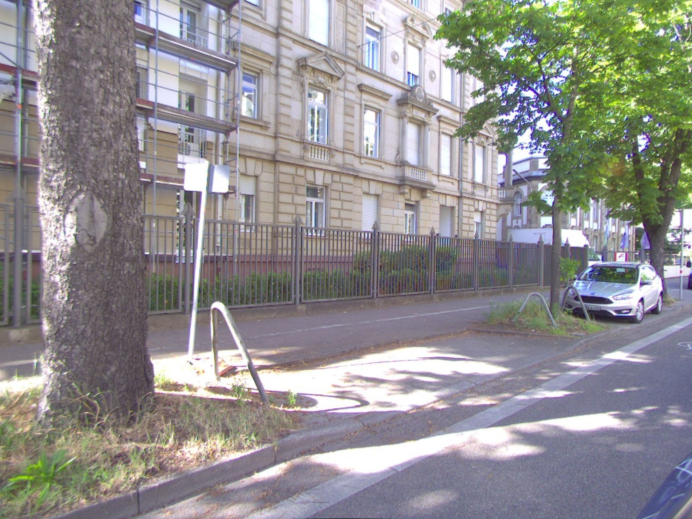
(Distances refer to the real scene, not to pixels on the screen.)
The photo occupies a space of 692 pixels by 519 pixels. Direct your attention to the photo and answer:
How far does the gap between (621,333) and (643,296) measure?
2.79 meters

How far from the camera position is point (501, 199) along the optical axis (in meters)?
27.0

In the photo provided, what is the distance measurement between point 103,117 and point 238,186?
40.7ft

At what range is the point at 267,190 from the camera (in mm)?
15941

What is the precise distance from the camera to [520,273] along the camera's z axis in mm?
17303

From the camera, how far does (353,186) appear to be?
18.6 meters

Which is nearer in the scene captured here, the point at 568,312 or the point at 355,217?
the point at 568,312

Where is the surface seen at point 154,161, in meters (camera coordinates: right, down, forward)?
(-5.43, -2.67, 12.12)

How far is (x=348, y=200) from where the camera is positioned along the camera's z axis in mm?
18479

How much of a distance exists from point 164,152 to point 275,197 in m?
4.20

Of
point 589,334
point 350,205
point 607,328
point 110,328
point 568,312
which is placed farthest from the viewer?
point 350,205

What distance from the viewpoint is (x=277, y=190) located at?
52.9 feet

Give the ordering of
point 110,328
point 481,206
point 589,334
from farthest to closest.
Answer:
1. point 481,206
2. point 589,334
3. point 110,328

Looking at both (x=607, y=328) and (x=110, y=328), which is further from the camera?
(x=607, y=328)

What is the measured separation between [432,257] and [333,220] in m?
5.85

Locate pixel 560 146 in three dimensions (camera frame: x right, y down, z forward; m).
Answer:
(4.44, -2.24, 8.88)

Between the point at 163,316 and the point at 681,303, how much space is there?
15995mm

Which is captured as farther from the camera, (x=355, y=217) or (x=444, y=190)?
(x=444, y=190)

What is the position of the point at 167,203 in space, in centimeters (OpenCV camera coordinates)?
(-563, -170, 1348)

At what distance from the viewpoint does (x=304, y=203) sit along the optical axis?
20.8 metres

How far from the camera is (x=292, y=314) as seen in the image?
9.49 m

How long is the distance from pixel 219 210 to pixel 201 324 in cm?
743

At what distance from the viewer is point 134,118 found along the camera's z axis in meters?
3.24
